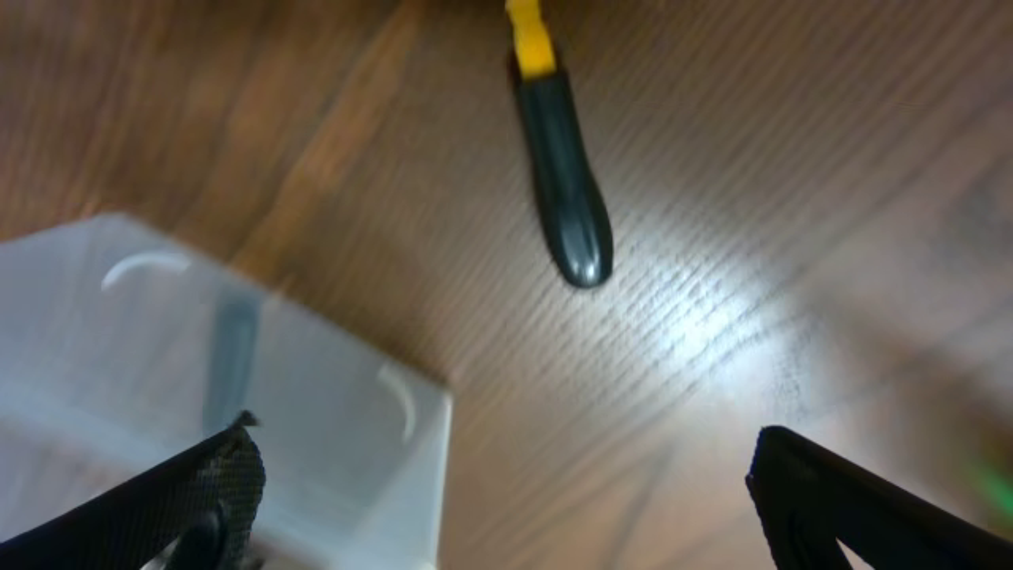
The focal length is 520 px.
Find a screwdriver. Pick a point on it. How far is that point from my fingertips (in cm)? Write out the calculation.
Where the fingertips would meet: pixel (500, 471), depth: about 9.5 cm
Screwdriver: pixel (572, 205), depth: about 17.6 cm
Ahead = object depth - fingertip depth = 17.6 - 9.5 = 8.1 cm
Right of the fingertips: about 2.4 cm
Down from the fingertips: about -6.1 cm
Distance = sqrt(ahead^2 + right^2 + down^2) = sqrt(8.1^2 + 2.4^2 + (-6.1)^2) = 10.4 cm
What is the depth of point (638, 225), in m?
0.19
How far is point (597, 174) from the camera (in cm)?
18.6
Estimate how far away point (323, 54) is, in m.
0.17
